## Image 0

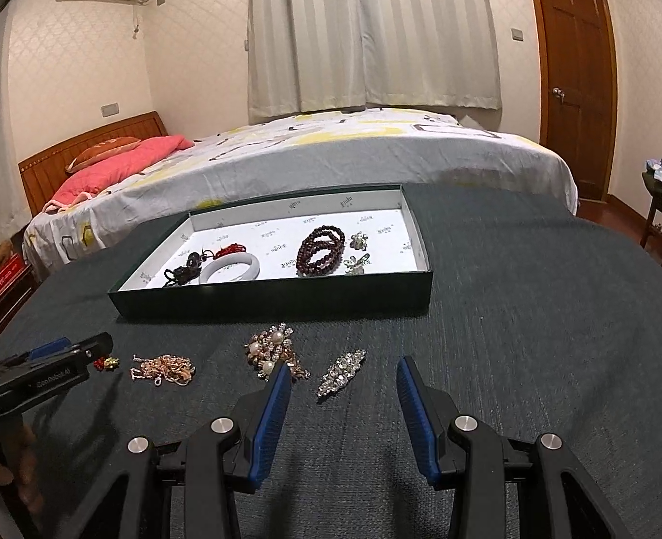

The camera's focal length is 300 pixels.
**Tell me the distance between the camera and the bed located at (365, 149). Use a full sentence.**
The bed located at (365, 149) has a depth from the camera of 55.5cm.

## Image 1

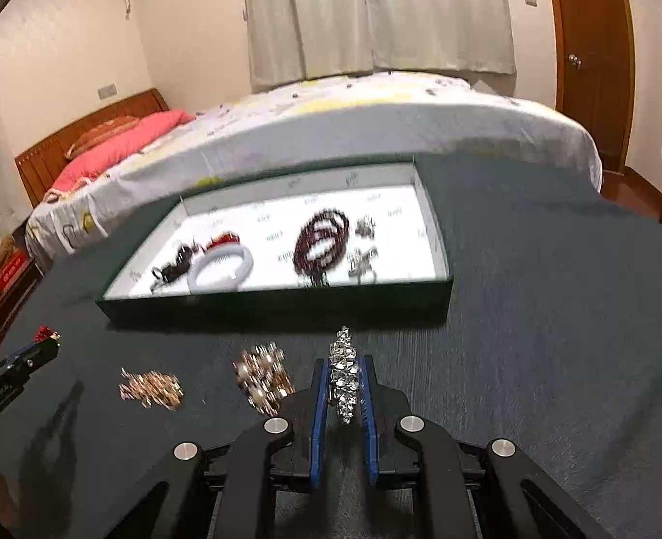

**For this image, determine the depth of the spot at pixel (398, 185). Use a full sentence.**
The range from the camera to the spot at pixel (398, 185) is 33.9cm.

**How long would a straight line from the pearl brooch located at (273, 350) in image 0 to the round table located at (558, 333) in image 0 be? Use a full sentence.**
A string stretched from the pearl brooch located at (273, 350) in image 0 to the round table located at (558, 333) in image 0 would measure 21.6cm.

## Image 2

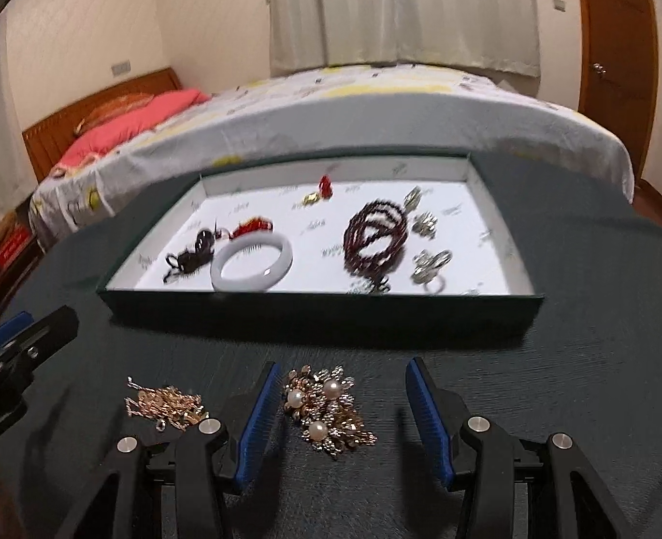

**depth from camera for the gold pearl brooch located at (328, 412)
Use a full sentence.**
Judging by eye, the gold pearl brooch located at (328, 412) is 12.3cm from the camera.

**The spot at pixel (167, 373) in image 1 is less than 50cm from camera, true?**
yes

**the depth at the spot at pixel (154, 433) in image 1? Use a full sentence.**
From the lens, the spot at pixel (154, 433) in image 1 is about 15.2cm away.

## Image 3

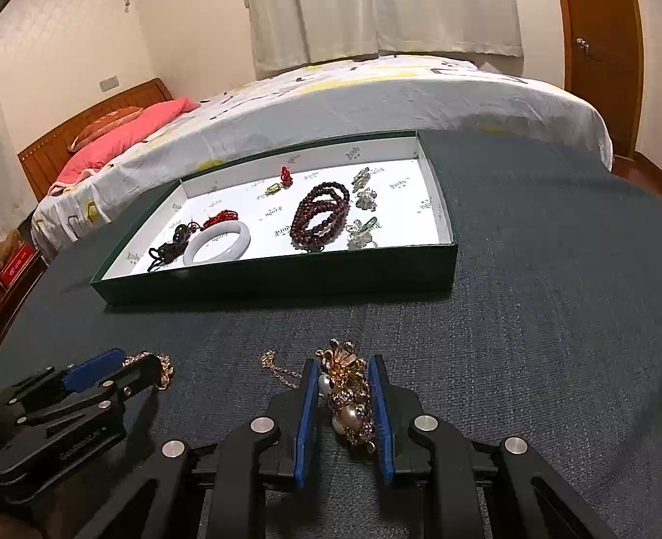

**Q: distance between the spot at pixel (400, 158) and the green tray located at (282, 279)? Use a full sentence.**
As the crow flies, the spot at pixel (400, 158) to the green tray located at (282, 279) is 21.9cm.

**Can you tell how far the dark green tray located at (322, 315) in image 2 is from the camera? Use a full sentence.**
The z-distance from the camera to the dark green tray located at (322, 315) in image 2 is 15.8cm.

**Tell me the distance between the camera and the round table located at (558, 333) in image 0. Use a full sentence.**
Looking through the camera, the round table located at (558, 333) in image 0 is about 17.6cm away.

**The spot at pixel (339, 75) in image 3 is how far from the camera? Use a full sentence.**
The depth of the spot at pixel (339, 75) in image 3 is 76.4cm.

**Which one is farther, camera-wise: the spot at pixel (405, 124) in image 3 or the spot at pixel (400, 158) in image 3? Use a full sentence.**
In terms of distance to the camera, between the spot at pixel (405, 124) in image 3 and the spot at pixel (400, 158) in image 3 the larger belongs to the spot at pixel (405, 124) in image 3.

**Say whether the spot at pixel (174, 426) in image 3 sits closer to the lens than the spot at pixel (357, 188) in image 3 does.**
yes

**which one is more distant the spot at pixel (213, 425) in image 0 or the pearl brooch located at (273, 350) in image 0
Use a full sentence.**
Ranking the spot at pixel (213, 425) in image 0 and the pearl brooch located at (273, 350) in image 0 by depth, the farther comes out as the pearl brooch located at (273, 350) in image 0.

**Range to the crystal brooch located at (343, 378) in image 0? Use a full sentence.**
The crystal brooch located at (343, 378) in image 0 has a depth from the camera of 17.6cm.

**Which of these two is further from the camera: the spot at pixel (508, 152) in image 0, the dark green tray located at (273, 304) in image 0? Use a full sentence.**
Between the spot at pixel (508, 152) in image 0 and the dark green tray located at (273, 304) in image 0, the one lying at greater depth is the spot at pixel (508, 152) in image 0.

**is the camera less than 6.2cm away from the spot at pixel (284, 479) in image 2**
no

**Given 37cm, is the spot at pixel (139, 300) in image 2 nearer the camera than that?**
yes

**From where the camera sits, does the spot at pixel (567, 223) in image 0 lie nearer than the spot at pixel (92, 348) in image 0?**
no

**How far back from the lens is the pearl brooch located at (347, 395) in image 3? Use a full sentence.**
Looking through the camera, the pearl brooch located at (347, 395) in image 3 is about 11.2cm away.

